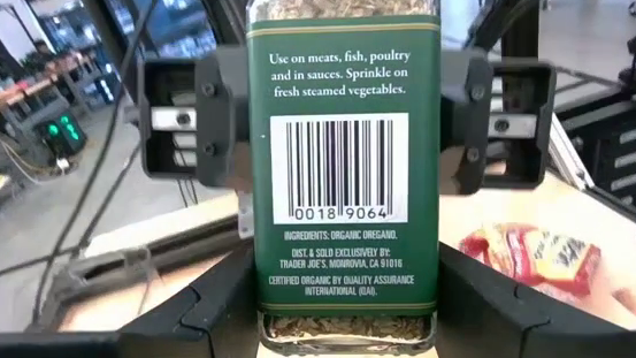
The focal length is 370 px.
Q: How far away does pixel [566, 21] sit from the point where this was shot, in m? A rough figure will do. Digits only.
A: 3.4
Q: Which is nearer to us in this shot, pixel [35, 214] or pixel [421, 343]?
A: pixel [421, 343]
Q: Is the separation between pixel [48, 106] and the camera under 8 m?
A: Yes.
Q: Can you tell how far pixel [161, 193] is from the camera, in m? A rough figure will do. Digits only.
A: 2.8
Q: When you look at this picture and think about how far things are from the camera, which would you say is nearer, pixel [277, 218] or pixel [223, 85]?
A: pixel [277, 218]
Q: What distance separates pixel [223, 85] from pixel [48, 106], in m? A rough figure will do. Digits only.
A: 4.9
